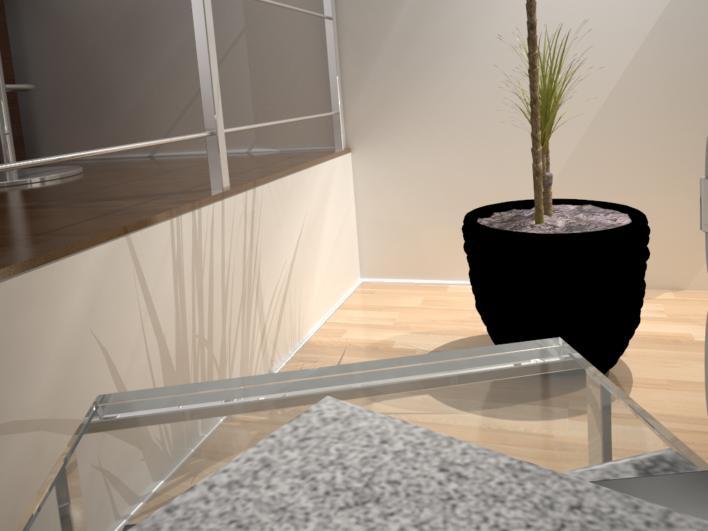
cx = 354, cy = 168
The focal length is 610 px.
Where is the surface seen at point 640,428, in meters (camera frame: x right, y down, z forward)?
(0.19, 0.17, 0.39)

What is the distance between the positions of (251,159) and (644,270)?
3.66ft

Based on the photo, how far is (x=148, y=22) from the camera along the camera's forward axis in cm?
215

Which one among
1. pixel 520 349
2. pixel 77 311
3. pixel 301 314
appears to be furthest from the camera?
pixel 301 314

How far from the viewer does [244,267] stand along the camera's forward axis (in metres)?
1.29

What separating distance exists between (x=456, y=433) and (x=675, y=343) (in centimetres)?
122

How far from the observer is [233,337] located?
1233mm

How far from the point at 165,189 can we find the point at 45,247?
50 cm

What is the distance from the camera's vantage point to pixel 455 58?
6.01 ft

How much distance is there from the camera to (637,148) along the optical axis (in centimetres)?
171

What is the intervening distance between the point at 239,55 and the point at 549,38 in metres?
1.00

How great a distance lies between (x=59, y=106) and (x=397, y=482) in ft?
7.97

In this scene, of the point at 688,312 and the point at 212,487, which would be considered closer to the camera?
the point at 212,487

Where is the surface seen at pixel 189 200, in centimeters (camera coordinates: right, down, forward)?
(-31, 6, 114)

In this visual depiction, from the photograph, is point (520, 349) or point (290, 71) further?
point (290, 71)

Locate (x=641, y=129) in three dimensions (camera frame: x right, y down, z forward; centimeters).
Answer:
(81, -11, 170)

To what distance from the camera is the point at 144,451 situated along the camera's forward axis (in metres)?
0.41

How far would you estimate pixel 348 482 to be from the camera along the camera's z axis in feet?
0.68

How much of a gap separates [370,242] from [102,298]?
120 cm

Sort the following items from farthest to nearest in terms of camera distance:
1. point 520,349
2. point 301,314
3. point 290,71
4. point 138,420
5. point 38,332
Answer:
point 290,71
point 301,314
point 38,332
point 520,349
point 138,420

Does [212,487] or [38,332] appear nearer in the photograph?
[212,487]

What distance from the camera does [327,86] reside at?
1972 mm

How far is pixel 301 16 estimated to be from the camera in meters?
1.96
